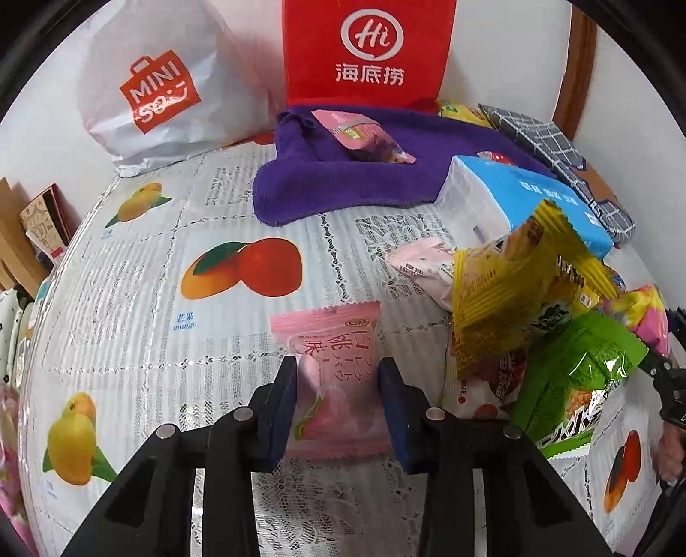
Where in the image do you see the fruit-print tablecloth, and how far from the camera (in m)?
(172, 266), 0.163 m

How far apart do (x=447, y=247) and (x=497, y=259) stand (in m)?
0.104

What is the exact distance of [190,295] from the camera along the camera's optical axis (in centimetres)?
14.9

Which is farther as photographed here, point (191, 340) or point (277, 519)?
point (191, 340)

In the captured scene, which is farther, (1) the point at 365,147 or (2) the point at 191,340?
(1) the point at 365,147

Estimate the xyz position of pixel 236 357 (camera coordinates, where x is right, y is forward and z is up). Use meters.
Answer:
(-0.053, 0.128, -0.031)

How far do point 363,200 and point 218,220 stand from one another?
11.9cm

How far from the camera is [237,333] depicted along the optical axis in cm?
13.7

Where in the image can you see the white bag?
(172, 86)

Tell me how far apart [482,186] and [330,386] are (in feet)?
0.497

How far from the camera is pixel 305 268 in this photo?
165 millimetres

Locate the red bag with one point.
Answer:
[369, 52]

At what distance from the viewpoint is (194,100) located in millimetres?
209

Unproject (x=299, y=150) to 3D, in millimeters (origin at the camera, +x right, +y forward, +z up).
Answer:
(-32, 191, 121)

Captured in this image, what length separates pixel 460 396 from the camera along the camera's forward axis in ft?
0.372

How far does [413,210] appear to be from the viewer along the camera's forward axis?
0.207 meters

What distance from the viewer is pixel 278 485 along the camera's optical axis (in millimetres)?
91

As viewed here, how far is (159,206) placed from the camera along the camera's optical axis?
0.207 metres

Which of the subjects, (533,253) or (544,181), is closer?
(533,253)

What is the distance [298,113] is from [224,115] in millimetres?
95
